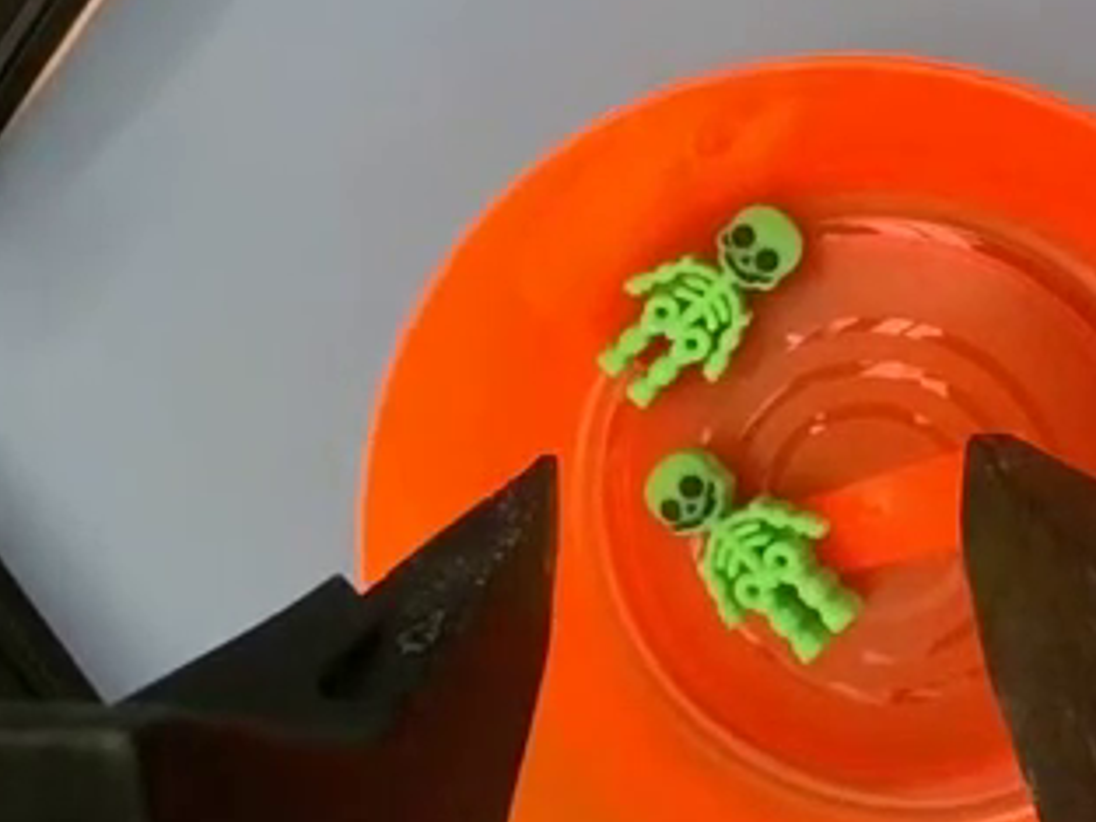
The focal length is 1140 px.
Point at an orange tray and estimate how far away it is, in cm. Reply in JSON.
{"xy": [1045, 299], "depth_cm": 15.8}
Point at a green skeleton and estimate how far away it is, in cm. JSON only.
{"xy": [695, 292], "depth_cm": 16.3}
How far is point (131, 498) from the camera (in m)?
0.221
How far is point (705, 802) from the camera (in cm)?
17.0
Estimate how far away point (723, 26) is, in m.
0.175
